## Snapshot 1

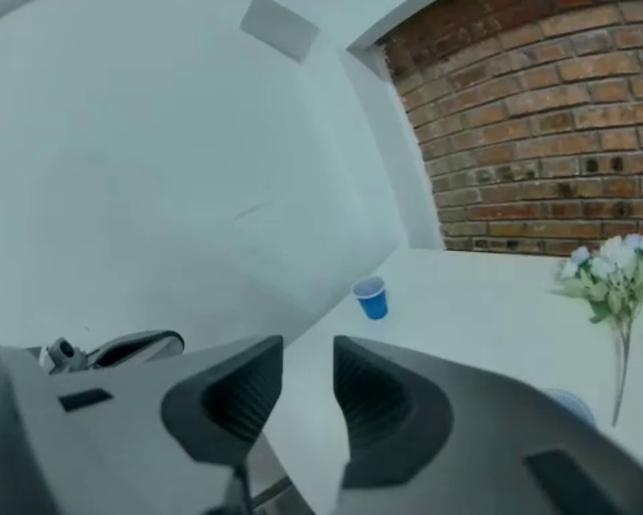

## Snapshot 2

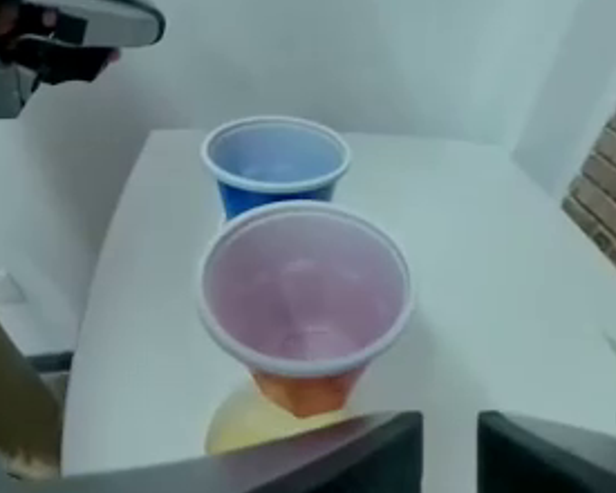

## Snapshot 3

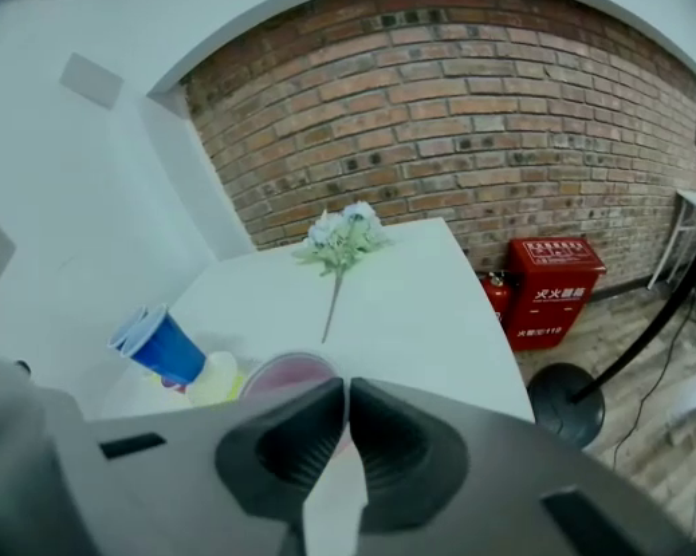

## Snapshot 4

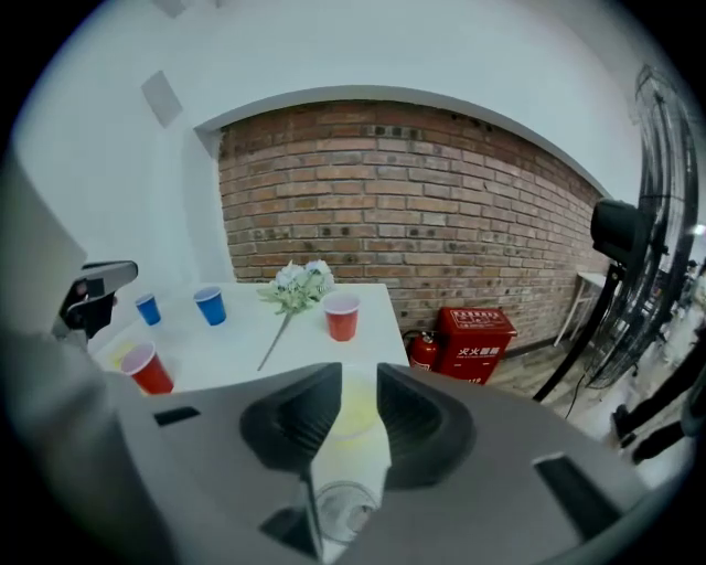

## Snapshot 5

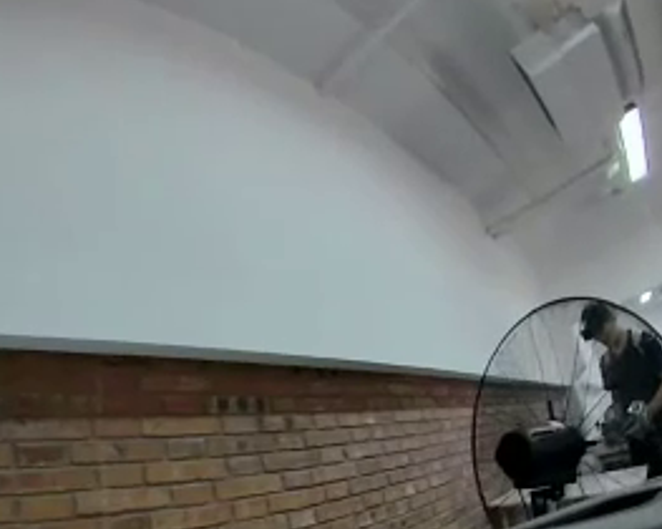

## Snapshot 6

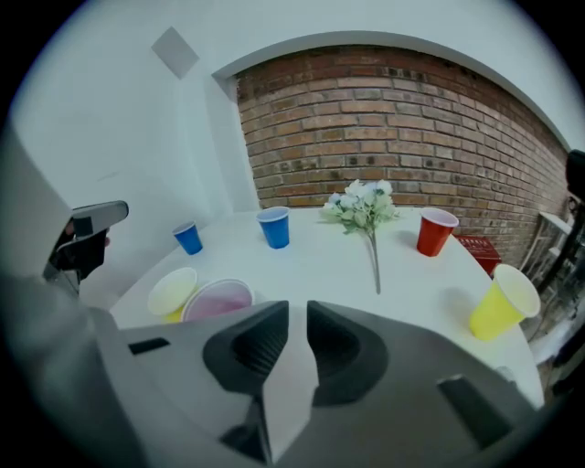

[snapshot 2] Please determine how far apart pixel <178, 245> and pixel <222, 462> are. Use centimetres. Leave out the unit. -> 29.0
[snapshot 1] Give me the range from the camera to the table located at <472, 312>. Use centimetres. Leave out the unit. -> 33.2
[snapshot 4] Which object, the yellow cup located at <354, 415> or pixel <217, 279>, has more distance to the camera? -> pixel <217, 279>
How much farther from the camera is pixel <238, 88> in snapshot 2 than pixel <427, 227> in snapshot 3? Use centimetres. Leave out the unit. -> 12.0
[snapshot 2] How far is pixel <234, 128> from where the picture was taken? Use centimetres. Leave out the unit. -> 19.4
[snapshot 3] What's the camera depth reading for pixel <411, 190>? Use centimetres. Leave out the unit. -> 64.0
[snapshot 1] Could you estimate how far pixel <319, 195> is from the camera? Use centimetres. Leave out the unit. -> 59.1
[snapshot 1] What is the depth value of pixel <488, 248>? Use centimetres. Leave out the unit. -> 59.7
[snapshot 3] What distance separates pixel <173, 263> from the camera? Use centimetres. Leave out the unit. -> 62.6
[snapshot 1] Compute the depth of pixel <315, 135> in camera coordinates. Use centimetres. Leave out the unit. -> 56.4
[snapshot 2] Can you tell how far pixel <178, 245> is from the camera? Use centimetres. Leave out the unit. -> 34.5
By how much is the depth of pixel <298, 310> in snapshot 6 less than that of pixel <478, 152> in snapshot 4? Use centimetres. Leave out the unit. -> 36.5
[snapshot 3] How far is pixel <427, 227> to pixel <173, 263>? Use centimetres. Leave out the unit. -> 86.7
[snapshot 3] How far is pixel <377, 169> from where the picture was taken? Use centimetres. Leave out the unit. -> 61.1
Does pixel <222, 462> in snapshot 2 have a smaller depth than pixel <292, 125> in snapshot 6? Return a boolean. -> true
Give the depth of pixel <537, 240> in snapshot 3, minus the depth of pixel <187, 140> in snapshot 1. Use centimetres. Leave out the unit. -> 25.2
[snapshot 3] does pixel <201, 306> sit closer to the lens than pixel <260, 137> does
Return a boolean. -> true
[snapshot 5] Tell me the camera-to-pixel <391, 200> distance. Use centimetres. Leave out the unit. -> 214.7
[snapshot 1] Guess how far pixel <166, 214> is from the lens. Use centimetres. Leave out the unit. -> 36.9
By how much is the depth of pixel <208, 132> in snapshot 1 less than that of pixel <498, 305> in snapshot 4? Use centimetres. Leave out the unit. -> 43.4
